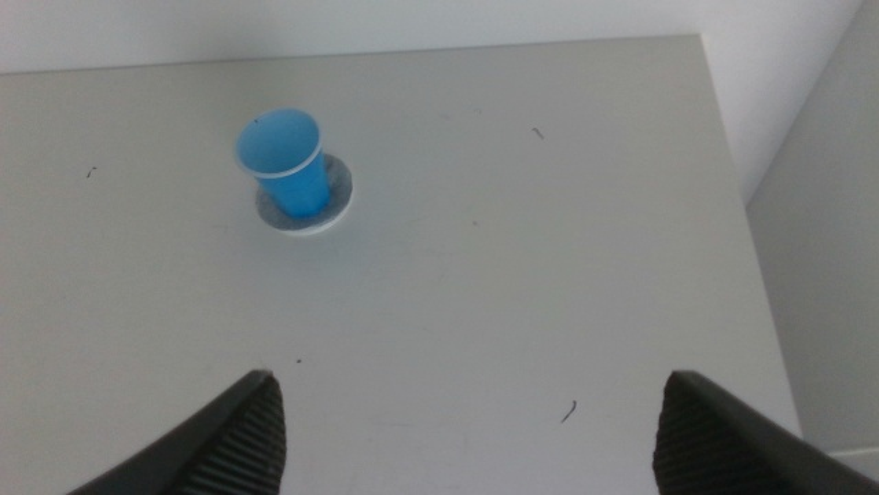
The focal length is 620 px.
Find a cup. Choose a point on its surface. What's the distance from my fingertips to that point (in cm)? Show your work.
Where the fingertips would meet: at (468, 418), depth ≈ 11.9 cm
Cup: at (279, 149), depth ≈ 51.0 cm
Forward = object depth - fingertip depth = 51.0 - 11.9 = 39.1 cm
Right of the fingertips ≈ -13.1 cm
Down from the fingertips ≈ -11.5 cm
Distance = √(forward² + right² + down²) = √(39.1² + (-13.1)² + (-11.5)²) = 42.8 cm
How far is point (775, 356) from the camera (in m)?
0.453
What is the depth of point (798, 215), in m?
0.722
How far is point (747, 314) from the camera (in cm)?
47.2
